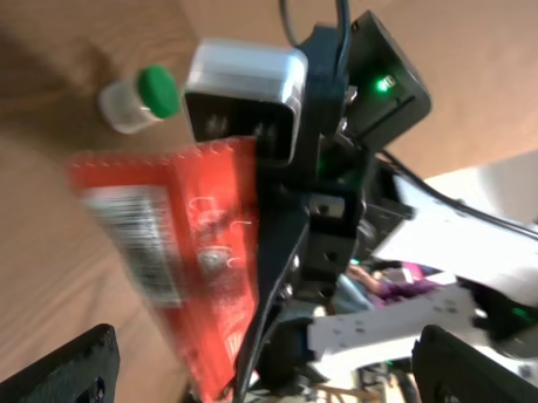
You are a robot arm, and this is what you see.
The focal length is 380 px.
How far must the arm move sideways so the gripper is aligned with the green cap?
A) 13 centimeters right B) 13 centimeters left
B
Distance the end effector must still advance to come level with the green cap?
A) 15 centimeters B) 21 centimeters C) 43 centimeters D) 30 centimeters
C
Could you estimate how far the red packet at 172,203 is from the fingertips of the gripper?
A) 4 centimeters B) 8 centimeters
A
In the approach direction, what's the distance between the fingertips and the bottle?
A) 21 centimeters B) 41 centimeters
B
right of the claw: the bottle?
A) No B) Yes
A
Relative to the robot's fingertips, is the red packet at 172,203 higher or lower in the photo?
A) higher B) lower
A
